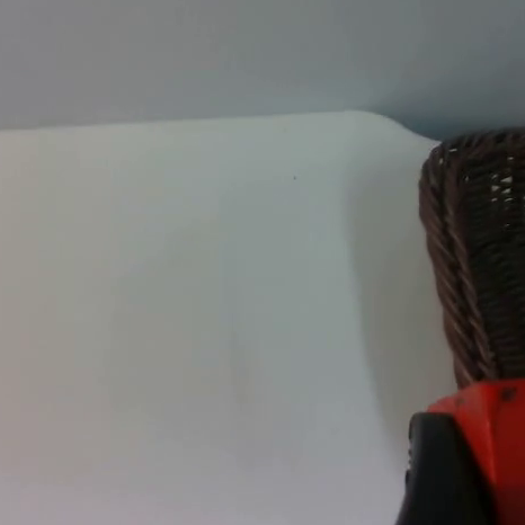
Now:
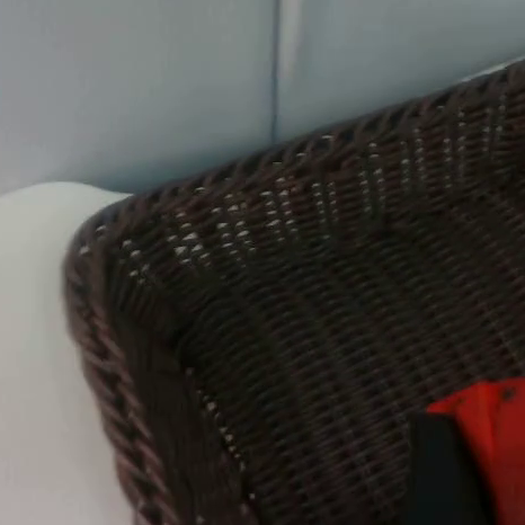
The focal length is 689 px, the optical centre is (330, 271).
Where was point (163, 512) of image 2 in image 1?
[487, 375]
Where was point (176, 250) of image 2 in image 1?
[491, 188]
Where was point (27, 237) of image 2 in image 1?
[342, 151]
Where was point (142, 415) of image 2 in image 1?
[475, 299]
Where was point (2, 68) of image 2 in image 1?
[405, 5]
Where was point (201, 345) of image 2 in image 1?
[480, 273]
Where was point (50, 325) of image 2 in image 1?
[351, 225]
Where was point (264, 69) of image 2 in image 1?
out of view
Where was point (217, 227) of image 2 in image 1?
out of view
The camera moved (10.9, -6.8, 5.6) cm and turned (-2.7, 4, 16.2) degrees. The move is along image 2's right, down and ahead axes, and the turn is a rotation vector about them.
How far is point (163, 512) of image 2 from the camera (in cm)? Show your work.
Match in image 1: (487, 375)
Lens distortion: small
Without the rotation = (487, 375) rotated by (2.7, -4, -16.2) degrees = (455, 301)
Shift in x = 455 − 163 = 292 px
Pixels from centre = 455 − 330 = 125 px
Depth = (focal length × move right − pixels from centre × move ahead) ÷ shift = (689 × 10.9 − 125 × 5.6) ÷ 292 = (7510.1 − 700) ÷ 292 = 6810.1 ÷ 292 = 23.3 cm
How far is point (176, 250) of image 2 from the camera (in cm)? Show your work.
Match in image 1: (491, 188)
Lens distortion: small
Without the rotation = (491, 188) rotated by (2.7, -4, -16.2) degrees = (409, 122)
Shift in x = 409 − 176 = 233 px
Pixels from centre = 409 − 330 = 79 px
Depth = (focal length × move right − pixels from centre × move ahead) ÷ shift = (689 × 10.9 − 79 × 5.6) ÷ 233 = (7510.1 − 442.4) ÷ 233 = 7067.7 ÷ 233 = 30.3 cm
